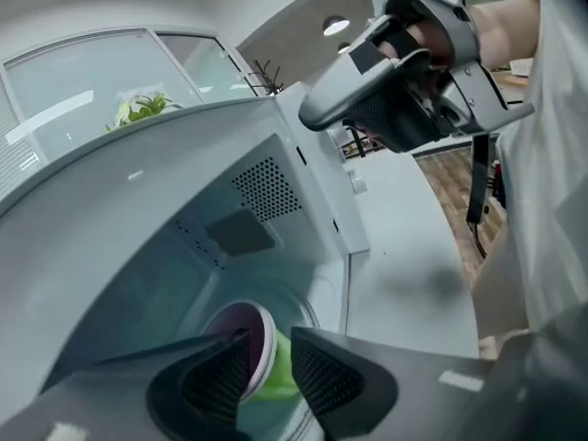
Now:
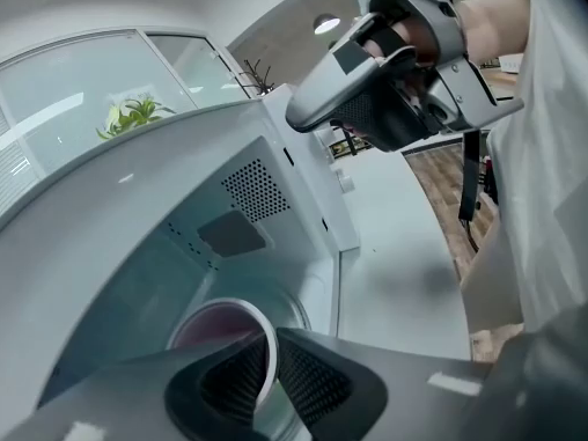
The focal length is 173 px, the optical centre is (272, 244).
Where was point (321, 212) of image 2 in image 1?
[332, 213]
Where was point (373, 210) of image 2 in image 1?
[384, 211]
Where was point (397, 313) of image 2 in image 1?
[407, 318]
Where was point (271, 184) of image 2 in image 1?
[283, 183]
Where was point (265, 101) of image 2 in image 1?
[278, 98]
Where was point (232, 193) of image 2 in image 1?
[242, 192]
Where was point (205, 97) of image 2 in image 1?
[215, 97]
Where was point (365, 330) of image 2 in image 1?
[373, 334]
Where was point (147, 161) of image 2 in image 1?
[157, 155]
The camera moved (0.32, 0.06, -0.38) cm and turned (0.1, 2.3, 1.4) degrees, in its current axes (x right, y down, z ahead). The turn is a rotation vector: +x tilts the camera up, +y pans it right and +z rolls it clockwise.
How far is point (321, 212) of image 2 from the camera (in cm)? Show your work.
Same point in image 1: (332, 213)
Lens distortion: small
Without the rotation = (332, 213) rotated by (-0.1, -2.3, -1.4) degrees = (324, 212)
Shift in x = 324 - 321 = 3 px, too small to triangulate
Estimated depth ≈ 22.9 cm
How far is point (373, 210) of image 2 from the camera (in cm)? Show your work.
Same point in image 1: (384, 211)
Lens distortion: too large to triangulate
Estimated depth ≈ 32.1 cm
